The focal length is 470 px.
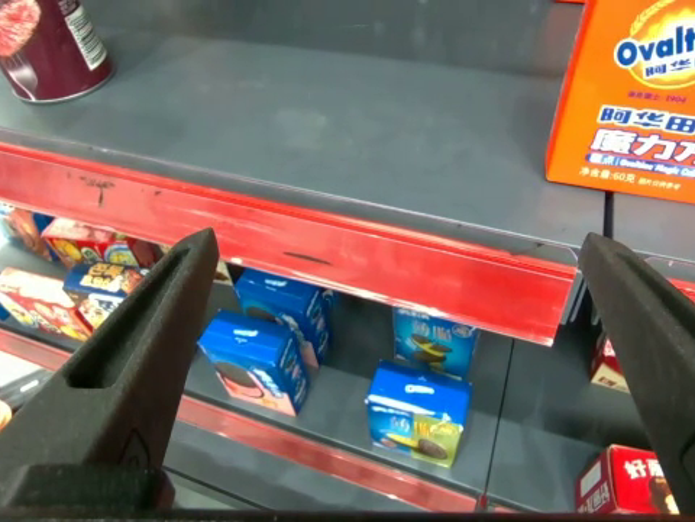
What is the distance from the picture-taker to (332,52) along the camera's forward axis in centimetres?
34.0

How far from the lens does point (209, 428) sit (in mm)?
646

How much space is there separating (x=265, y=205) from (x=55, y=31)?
18.4 centimetres

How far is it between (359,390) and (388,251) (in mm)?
402

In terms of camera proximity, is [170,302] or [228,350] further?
[228,350]

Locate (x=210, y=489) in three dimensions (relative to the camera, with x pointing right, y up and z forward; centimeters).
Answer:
(-18.1, -30.4, 63.7)

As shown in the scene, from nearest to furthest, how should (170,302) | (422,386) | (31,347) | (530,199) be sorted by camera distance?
(170,302), (530,199), (422,386), (31,347)

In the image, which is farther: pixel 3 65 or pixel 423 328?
pixel 423 328

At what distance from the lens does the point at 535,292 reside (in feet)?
0.705

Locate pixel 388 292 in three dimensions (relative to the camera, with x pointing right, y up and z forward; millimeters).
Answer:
(22, -16, 249)

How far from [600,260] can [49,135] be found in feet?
1.042

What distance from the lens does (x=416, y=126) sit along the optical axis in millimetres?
274

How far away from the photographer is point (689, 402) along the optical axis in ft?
0.254

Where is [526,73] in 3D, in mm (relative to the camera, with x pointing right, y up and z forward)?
(116, 122, 301)

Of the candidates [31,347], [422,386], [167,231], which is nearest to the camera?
[167,231]

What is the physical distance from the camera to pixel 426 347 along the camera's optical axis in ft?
1.885

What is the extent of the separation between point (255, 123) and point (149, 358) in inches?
9.09

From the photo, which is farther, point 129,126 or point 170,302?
point 129,126

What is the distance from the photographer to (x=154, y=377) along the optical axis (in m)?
0.085

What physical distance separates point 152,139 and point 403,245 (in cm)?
16.9

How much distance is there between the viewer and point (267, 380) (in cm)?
52.5

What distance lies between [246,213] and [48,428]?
0.192m

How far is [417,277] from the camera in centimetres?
23.6
